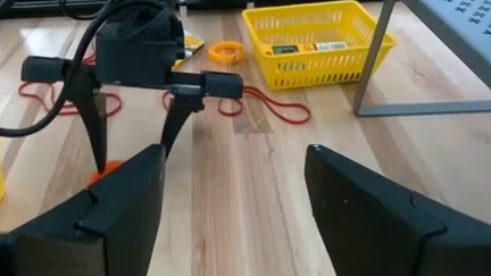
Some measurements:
> What's the distance from the claw tips to the yellow basket seen at x=315, y=26?
It's 0.432 metres.
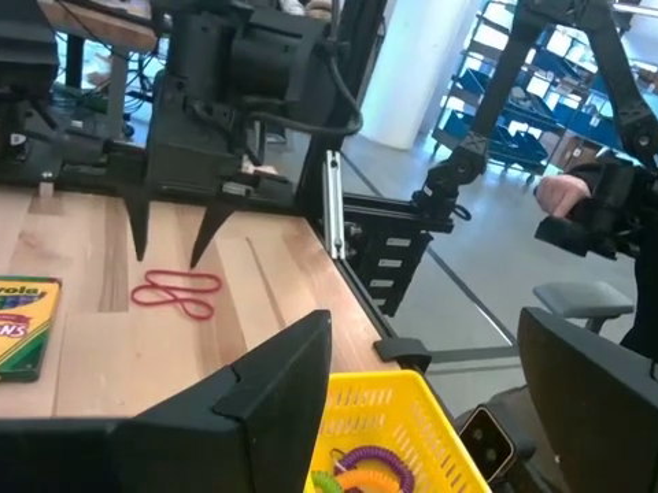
> What's the distance from the claw tips to the crayon box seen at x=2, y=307?
It's 0.364 metres.
